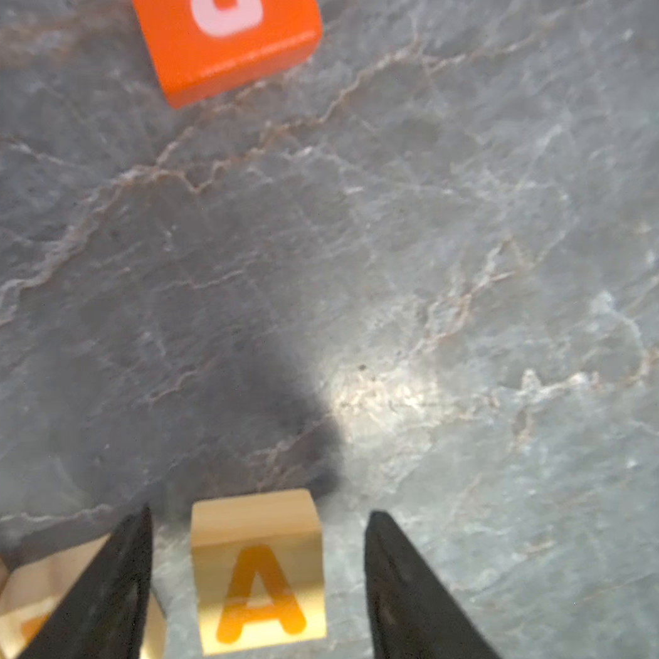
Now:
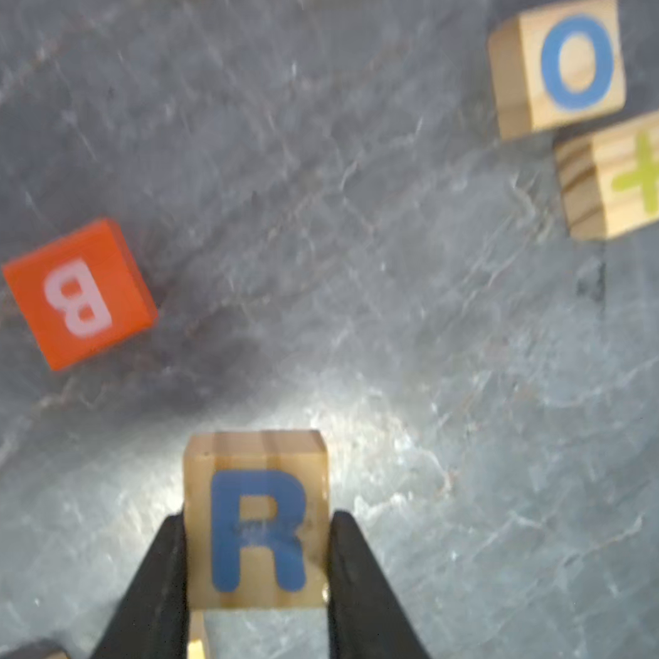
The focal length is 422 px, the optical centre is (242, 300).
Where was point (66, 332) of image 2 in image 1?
[192, 25]
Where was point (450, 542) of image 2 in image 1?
[630, 445]
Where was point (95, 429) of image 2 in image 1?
[196, 227]
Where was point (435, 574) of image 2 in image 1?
[603, 484]
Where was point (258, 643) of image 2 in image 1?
hidden
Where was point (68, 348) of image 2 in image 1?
[190, 55]
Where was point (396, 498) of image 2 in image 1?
[577, 379]
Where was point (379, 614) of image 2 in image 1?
on the gripper
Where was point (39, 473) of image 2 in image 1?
[113, 282]
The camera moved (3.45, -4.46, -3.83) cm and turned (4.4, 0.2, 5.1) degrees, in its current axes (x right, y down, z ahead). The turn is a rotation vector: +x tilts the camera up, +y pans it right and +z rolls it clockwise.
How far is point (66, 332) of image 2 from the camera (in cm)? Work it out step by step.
Match in image 1: (192, 25)
Lens distortion: small, but non-square pixels can throw off triangulation
Depth ≈ 11.3 cm
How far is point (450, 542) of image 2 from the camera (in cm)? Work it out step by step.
Match in image 1: (630, 445)
Lens distortion: small, but non-square pixels can throw off triangulation
Depth ≈ 15.0 cm
